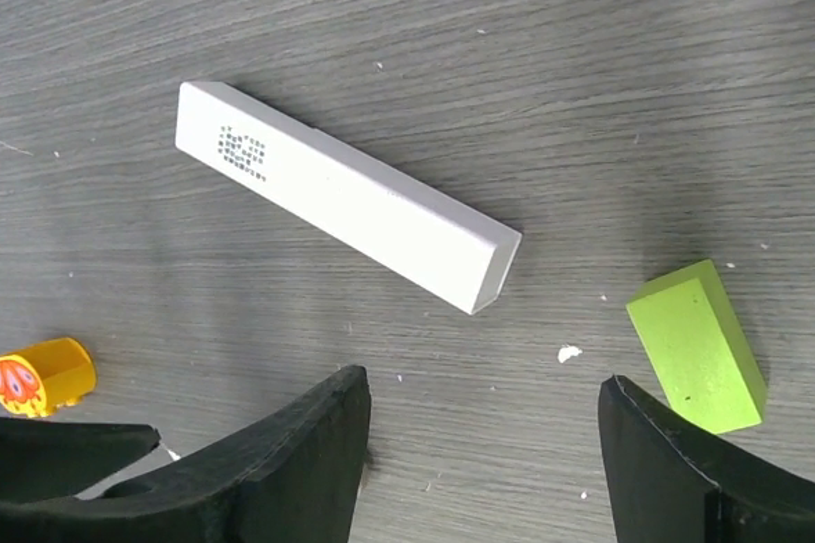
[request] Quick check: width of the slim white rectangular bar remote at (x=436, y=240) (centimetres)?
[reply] It's about 3.3 centimetres across.
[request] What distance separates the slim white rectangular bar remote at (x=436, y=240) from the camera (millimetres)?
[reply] Close to 211 millimetres.
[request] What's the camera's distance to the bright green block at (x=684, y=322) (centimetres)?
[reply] The bright green block at (x=684, y=322) sits about 18.3 centimetres away.
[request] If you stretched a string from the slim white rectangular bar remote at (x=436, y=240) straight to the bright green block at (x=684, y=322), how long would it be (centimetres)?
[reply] approx 8.8 centimetres
